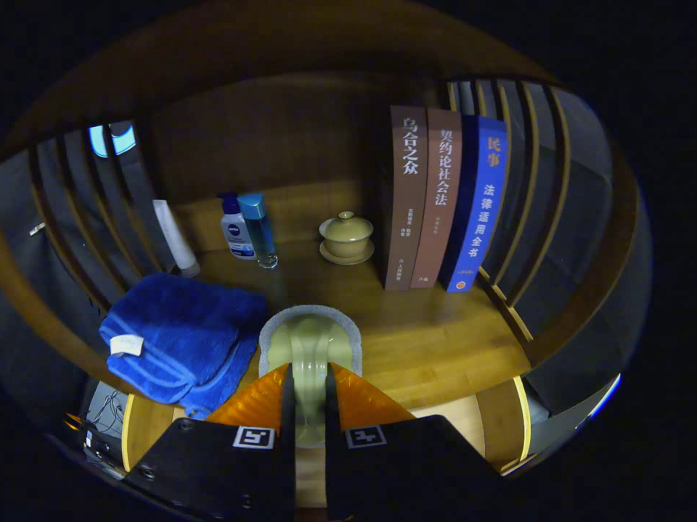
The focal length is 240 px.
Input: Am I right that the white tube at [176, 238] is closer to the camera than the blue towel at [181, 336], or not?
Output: no
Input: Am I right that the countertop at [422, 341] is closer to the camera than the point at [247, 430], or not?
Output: no
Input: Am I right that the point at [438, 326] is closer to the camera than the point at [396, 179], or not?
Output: no
